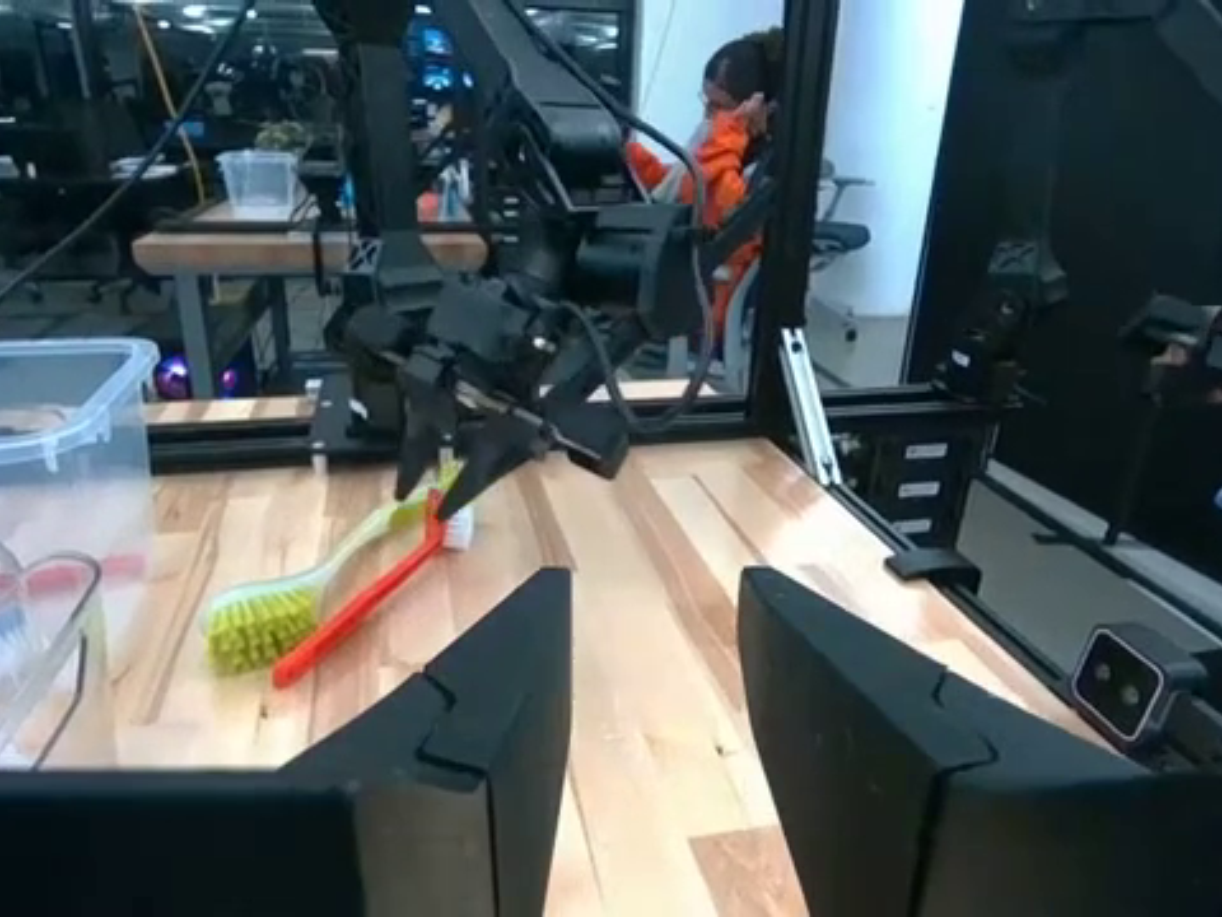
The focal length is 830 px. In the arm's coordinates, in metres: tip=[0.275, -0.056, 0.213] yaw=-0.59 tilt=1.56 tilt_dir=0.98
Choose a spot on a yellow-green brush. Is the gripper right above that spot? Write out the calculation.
Yellow-green brush: pixel (260, 615)
Spot straight below the gripper: below the picture
Gap right in the picture ≈ -0.197 m
Gap up in the picture ≈ 0.305 m
Picture right, in the arm's axes = (cos(yaw), sin(yaw)) = (cos(-0.59), sin(-0.59)) = (0.831, -0.556)
Picture up, in the arm's axes = (-sin(yaw), cos(yaw)) = (0.556, 0.831)
Move = gap right * picture right + gap up * picture up = -0.197 * (0.831, -0.556) + 0.305 * (0.556, 0.831) = (0.006, 0.363) m
New position = tip + move = (0.275, -0.056) + (0.006, 0.363) = (0.281, 0.307) m
Distance to move = sqrt(0.006^2 + 0.363^2) = 0.363 m
Lined up (within 0.02 m)? 0.363 >= 0.02, so no
